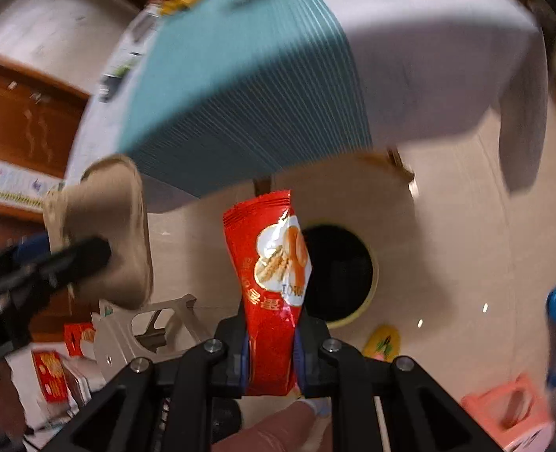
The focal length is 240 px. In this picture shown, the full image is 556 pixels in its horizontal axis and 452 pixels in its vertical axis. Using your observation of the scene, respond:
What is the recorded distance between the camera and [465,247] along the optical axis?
1.849 feet

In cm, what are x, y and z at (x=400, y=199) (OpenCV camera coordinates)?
(38.0, -8.5, 68.0)

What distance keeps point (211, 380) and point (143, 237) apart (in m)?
0.085

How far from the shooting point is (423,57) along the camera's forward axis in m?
0.114

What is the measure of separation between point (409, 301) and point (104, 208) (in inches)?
29.14

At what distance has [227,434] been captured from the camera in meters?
0.678

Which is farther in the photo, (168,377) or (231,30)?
(231,30)

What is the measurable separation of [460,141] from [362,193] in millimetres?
412

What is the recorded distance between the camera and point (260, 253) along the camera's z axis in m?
0.108

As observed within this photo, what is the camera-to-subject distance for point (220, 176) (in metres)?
0.261

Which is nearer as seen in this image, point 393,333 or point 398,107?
point 398,107

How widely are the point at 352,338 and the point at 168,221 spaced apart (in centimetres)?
98.4

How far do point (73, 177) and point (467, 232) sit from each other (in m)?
0.964

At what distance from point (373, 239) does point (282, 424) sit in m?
0.576

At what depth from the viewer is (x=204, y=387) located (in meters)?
0.063

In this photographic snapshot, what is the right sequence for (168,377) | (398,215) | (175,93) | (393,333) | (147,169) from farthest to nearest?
1. (398,215)
2. (393,333)
3. (147,169)
4. (175,93)
5. (168,377)

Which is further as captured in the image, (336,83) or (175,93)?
(175,93)

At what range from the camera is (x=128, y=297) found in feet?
0.373

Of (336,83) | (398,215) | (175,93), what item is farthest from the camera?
(398,215)

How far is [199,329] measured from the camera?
32.57 inches

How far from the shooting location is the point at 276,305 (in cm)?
10.2

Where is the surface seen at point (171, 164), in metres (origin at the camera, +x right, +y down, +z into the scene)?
(-0.107, -0.063, 0.223)

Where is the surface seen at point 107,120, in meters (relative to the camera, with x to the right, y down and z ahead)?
(-0.235, -0.150, 0.251)
